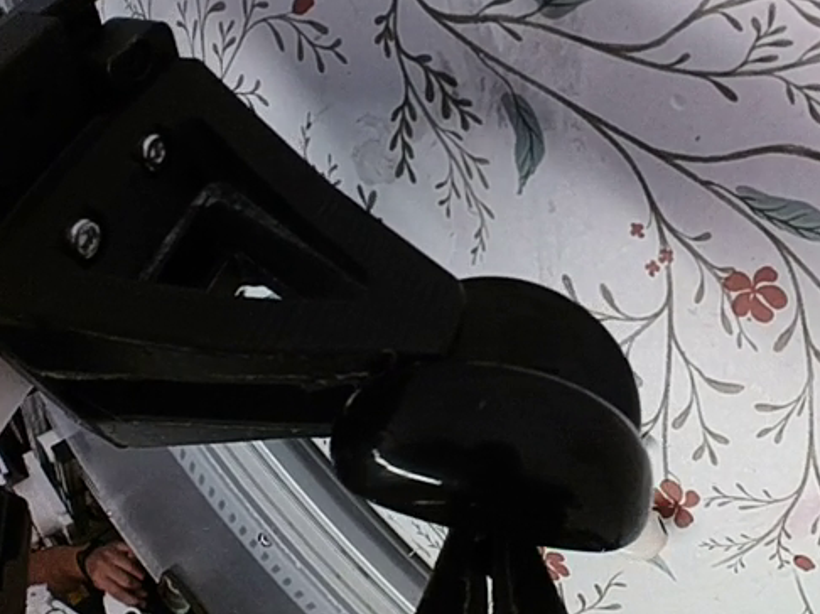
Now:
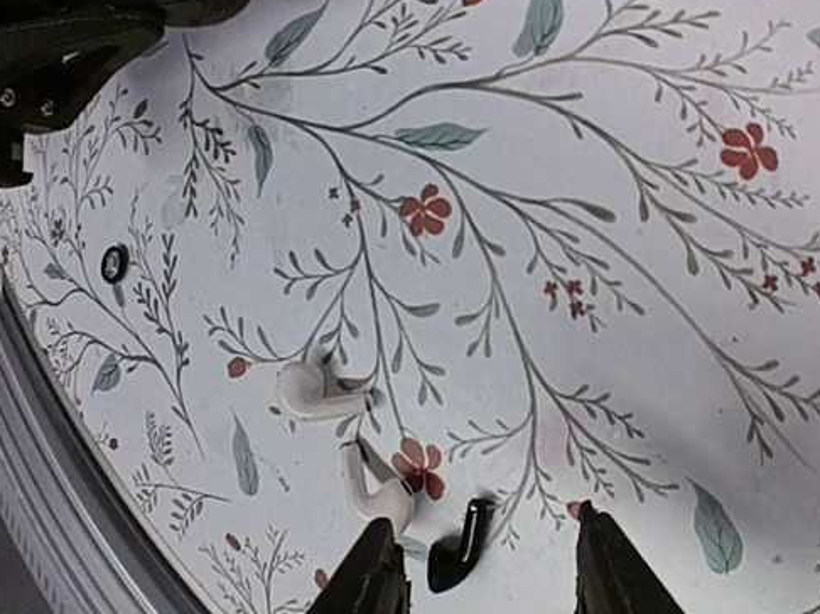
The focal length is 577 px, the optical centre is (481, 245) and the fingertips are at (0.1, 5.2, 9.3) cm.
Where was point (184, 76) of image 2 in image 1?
out of view
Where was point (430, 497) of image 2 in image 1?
[676, 524]
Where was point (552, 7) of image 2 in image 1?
out of view
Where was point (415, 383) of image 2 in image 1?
[694, 442]
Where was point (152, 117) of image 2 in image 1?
[326, 21]
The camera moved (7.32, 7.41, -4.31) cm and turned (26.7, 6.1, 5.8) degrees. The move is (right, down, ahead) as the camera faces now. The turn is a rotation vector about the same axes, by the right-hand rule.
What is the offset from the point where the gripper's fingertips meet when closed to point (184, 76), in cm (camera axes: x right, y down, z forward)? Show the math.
Same point in image 1: out of view, so can't triangulate
Depth by eye ≈ 21.5 cm
Right of the camera ≈ -12.6 cm
Down from the camera ≈ -7.2 cm
From the fingertips = (right, down, depth) − fingertips = (-12.6, -7.2, 21.5) − (0.1, 5.2, 9.3) = (-12.7, -12.4, 12.2) cm
Is that point where the fingertips would close? no
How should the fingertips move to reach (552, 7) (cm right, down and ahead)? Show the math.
Same point in image 1: out of view, so can't triangulate
Depth by eye ≈ 15.1 cm
Right of the camera ≈ 2.0 cm
Down from the camera ≈ -6.7 cm
From the fingertips = (right, down, depth) − fingertips = (2.0, -6.7, 15.1) − (0.1, 5.2, 9.3) = (1.9, -11.9, 5.8) cm
Is that point where the fingertips would close? no
